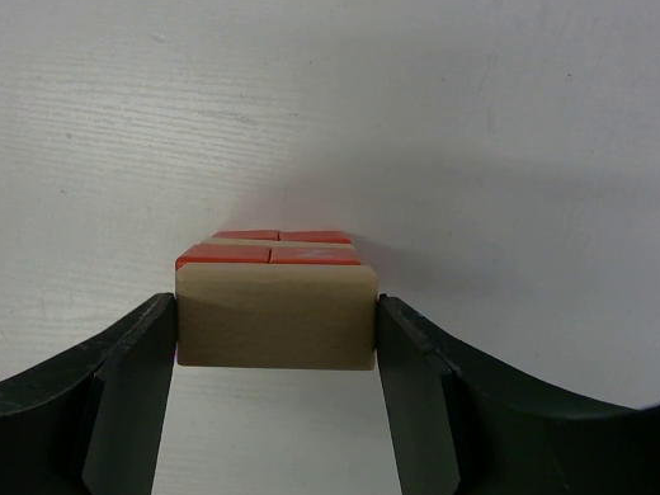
For my lab report, what is the width of the pale tan oblong block seen at [246, 315]? (in m) Use a full sentence.
The breadth of the pale tan oblong block seen at [246, 315] is about 0.030 meters.

how big is the pale tan oblong block seen at [246, 315] lengthwise
(in m) Use a full sentence.
The object referred to as the pale tan oblong block seen at [246, 315] is roughly 0.056 meters long.

